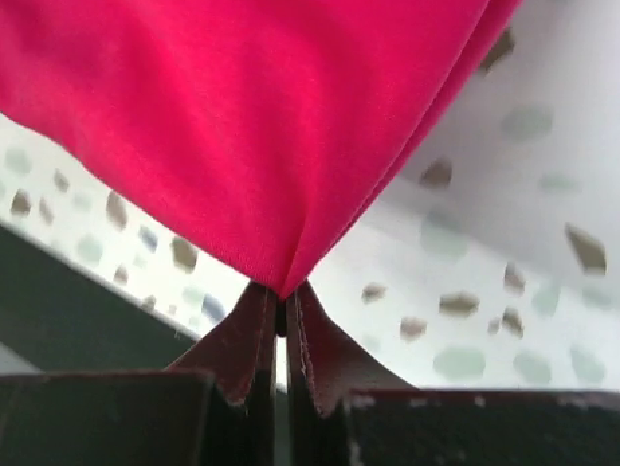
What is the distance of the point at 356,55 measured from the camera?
135 millimetres

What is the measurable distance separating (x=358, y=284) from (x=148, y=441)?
0.590ft

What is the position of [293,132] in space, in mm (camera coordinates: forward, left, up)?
(138, 4, 26)

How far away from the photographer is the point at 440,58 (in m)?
0.13

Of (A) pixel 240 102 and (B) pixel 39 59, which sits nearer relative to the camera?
(A) pixel 240 102

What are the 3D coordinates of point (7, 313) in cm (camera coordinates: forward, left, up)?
(34.1, 20.1, -5.3)

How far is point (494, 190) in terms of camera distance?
6.61 inches

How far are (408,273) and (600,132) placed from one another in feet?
0.26

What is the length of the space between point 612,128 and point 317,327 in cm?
10.4

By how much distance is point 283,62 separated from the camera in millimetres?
140

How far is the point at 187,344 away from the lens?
0.27 m

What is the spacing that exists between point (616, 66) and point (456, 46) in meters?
0.04

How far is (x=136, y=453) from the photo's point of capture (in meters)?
0.03

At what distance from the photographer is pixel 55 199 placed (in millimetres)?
266

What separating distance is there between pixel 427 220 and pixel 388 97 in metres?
0.06

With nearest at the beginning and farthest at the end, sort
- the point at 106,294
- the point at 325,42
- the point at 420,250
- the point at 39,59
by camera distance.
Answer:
1. the point at 325,42
2. the point at 39,59
3. the point at 420,250
4. the point at 106,294

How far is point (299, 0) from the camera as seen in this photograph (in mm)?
139

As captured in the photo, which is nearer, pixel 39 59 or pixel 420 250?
pixel 39 59

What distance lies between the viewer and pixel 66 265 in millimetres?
288

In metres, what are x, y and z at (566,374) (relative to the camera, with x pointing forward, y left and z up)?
(0.188, -0.090, -0.049)

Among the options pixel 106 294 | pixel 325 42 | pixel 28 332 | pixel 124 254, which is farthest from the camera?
pixel 28 332

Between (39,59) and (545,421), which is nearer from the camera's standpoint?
(545,421)
